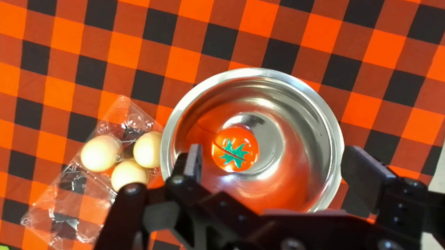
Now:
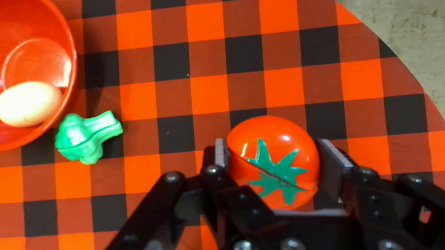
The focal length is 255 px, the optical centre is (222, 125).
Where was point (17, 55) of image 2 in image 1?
out of view
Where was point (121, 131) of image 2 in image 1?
out of view
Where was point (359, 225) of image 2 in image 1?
on the gripper
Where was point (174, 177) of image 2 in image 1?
on the gripper
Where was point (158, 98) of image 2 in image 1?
out of view
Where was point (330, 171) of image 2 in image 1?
on the gripper
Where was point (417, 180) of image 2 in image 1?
on the gripper
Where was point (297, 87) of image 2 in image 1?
out of view
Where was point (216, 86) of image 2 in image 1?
out of view
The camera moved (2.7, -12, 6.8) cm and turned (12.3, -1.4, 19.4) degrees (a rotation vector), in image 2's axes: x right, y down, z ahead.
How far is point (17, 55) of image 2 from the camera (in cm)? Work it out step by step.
Match in image 1: out of view, so can't triangulate
Estimated depth ≈ 29.7 cm
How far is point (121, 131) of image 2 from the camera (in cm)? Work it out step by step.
Match in image 1: out of view, so can't triangulate
Estimated depth ≈ 27.5 cm
